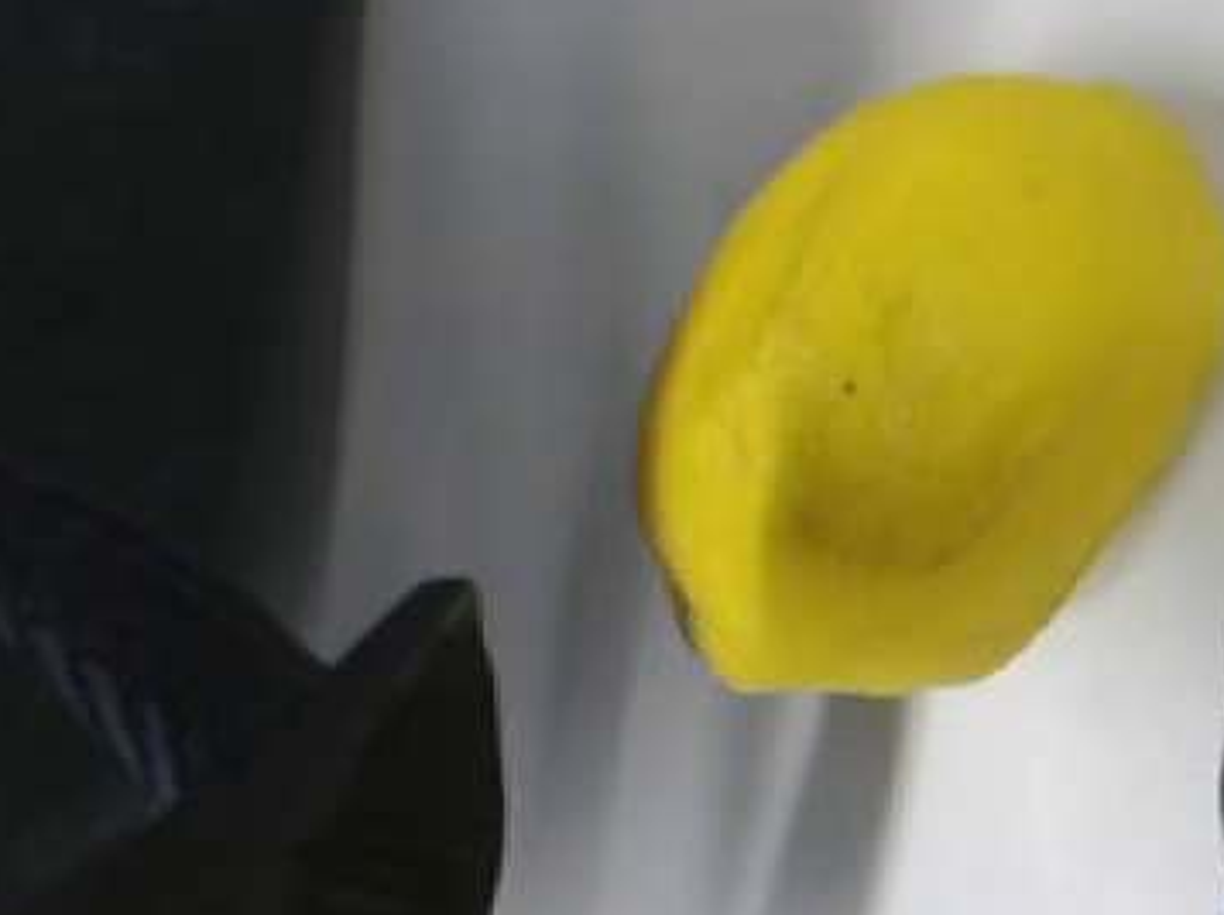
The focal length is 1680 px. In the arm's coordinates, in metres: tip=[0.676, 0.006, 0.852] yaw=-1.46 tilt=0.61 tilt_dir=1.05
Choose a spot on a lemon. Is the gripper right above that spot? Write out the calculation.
Lemon: pixel (937, 382)
Where the gripper would land: (1029, 592)
Gap right in the image ≈ -0.003 m
Gap up in the image ≈ 0.020 m
Image right, in the arm's axes = (cos(yaw), sin(yaw)) = (cos(-1.46), sin(-1.46)) = (0.111, -0.994)
Image up, in the arm's axes = (-sin(yaw), cos(yaw)) = (0.994, 0.111)
Move = gap right × image right + gap up × image up = -0.003 × (0.111, -0.994) + 0.020 × (0.994, 0.111) = (0.020, 0.005) m
Goal = tip + move = (0.676, 0.006) + (0.020, 0.005) = (0.696, 0.011) m
Length of the move = √(0.020² + 0.005²) = 0.021 m
Lined up (within 0.02 m)? 0.021 ≥ 0.02, so no
